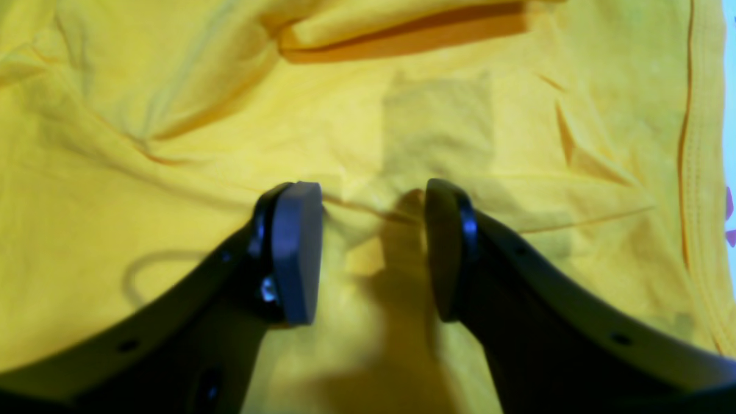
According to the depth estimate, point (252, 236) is eight centimetres from the camera.
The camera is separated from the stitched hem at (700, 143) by fourteen centimetres.
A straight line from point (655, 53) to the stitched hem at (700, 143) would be four centimetres long.
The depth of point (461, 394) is twelve centimetres.
